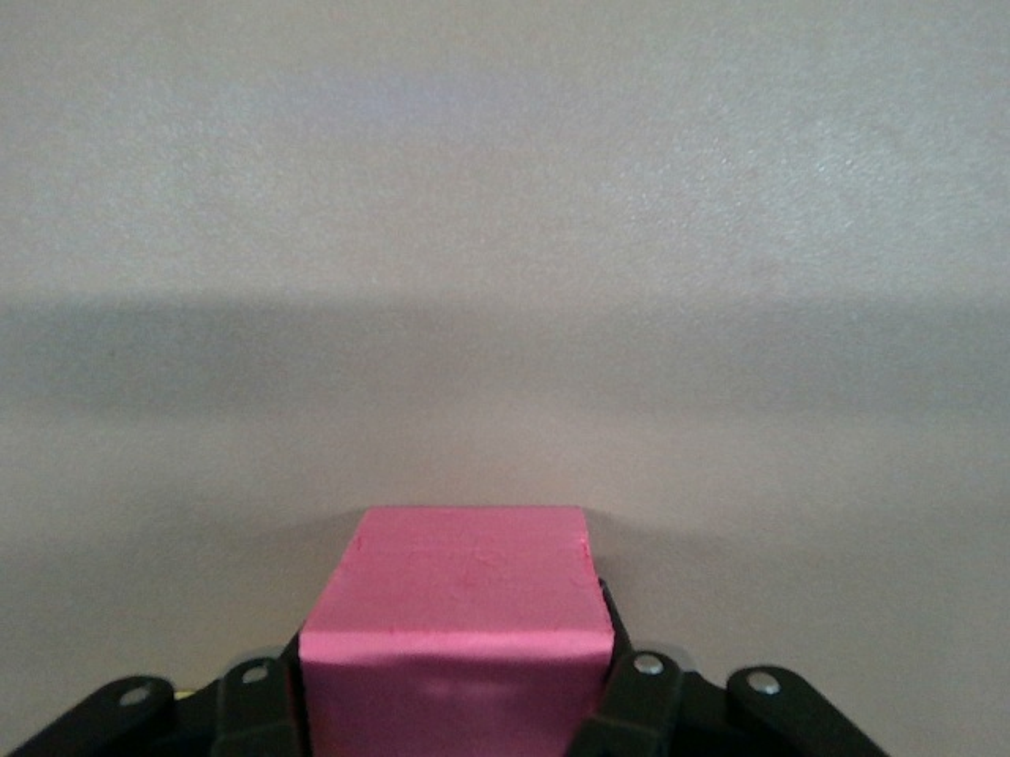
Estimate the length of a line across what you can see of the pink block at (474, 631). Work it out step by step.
True span ≈ 5.8 cm
Edge pixels: (302, 631), (613, 631)
Span in pixels = 613 - 302 = 311 px
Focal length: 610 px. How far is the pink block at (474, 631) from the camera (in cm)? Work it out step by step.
Distance from the camera = focal length · true span / span in pixels = 610 · 5.8 / 311 = 11.4 cm
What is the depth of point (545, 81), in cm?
15.1
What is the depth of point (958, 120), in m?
0.152
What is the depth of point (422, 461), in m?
0.167
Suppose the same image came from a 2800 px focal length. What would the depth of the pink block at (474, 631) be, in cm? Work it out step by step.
Distance from the camera = focal length · true span / span in pixels = 2800 · 5.8 / 311 = 52.2 cm
